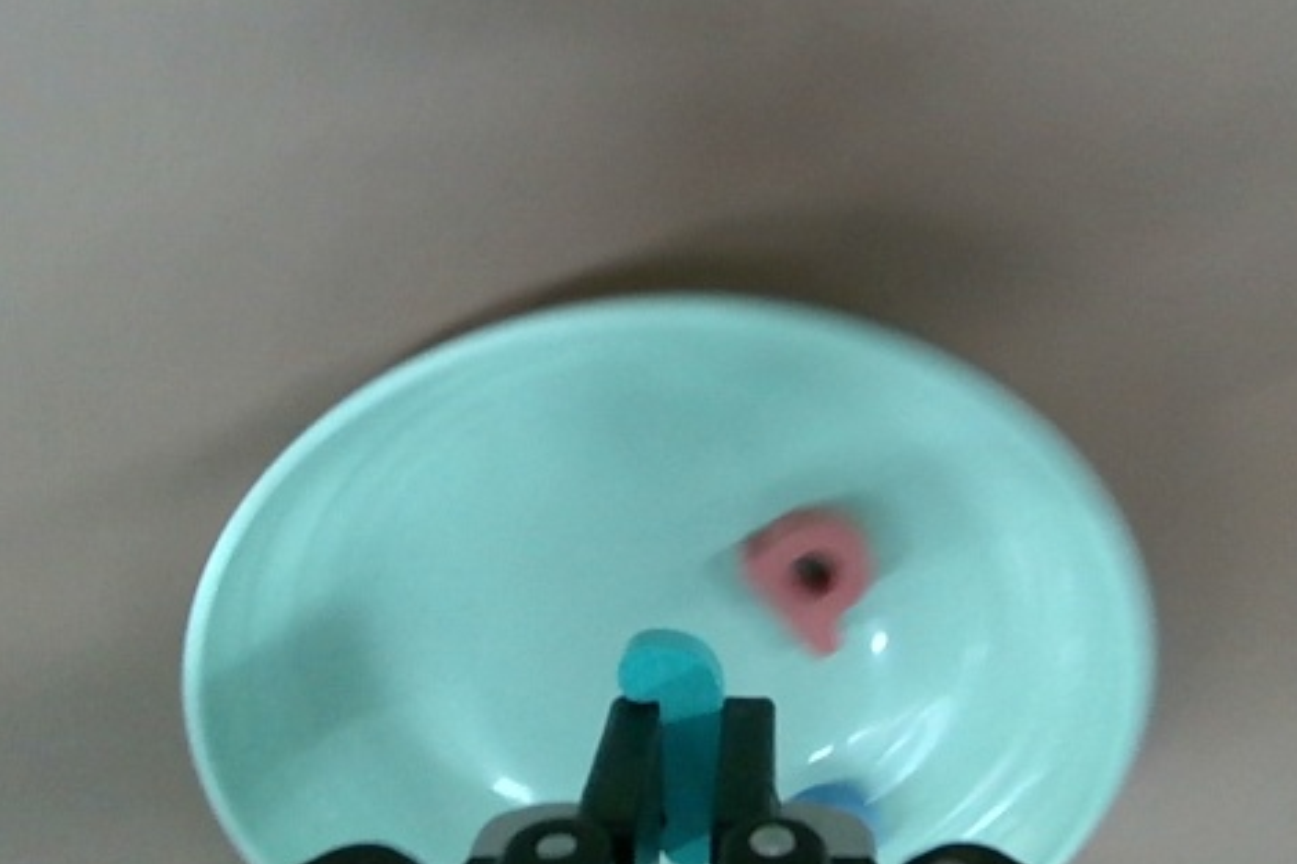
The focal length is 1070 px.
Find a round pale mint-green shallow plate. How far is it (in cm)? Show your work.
Location: (426, 592)
Edge pixels: (199, 589), (1142, 581)
Span in pixels = sqrt((1142 - 199)^2 + (589 - 581)^2) = 943 px
Real span: about 18.1 cm
Distance = focal length * real span / span in pixels = 1070 * 18.1 / 943 = 20.5 cm
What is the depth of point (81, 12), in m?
0.179
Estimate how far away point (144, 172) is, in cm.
19.0
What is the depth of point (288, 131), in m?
0.190
